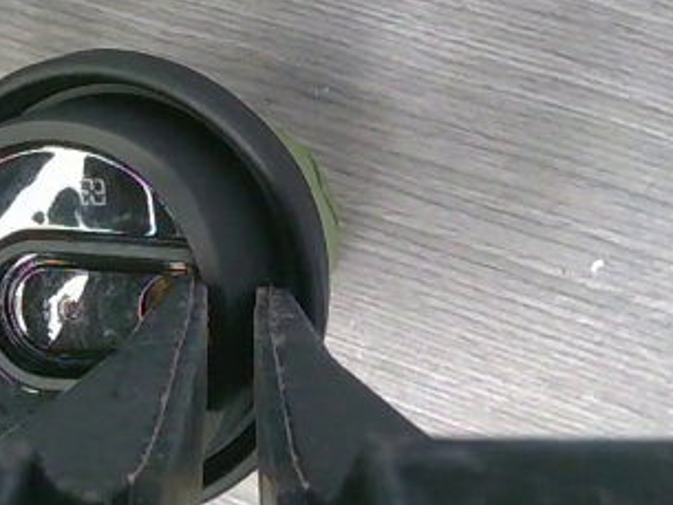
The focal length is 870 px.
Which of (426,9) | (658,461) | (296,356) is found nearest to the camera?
(658,461)

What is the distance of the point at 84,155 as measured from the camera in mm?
142

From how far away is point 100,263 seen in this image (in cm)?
14.5

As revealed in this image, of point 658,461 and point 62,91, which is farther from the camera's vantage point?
point 62,91

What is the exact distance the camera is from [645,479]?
0.035 m

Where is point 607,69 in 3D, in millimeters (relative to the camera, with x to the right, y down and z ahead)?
(75, -51, 246)

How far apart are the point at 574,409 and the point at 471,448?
0.238m

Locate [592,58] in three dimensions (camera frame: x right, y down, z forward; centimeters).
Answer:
(7.1, -5.4, 24.6)

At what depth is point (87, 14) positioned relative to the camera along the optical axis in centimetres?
26.4

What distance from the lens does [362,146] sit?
0.259 meters

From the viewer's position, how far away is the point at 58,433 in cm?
8.1

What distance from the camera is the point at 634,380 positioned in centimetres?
25.8

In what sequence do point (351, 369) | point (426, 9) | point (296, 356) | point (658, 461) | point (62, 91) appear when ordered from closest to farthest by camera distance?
1. point (658, 461)
2. point (296, 356)
3. point (62, 91)
4. point (426, 9)
5. point (351, 369)

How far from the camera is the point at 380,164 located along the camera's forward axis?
0.259 m

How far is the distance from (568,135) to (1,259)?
0.541 ft

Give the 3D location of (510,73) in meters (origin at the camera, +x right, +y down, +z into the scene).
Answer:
(0.049, -0.051, 0.250)

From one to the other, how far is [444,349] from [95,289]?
140mm

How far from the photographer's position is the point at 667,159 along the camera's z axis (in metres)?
0.247

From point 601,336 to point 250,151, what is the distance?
14.8 cm

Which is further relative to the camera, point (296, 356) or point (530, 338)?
point (530, 338)

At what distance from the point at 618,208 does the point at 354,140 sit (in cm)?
7.7

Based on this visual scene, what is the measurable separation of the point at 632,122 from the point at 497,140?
36mm
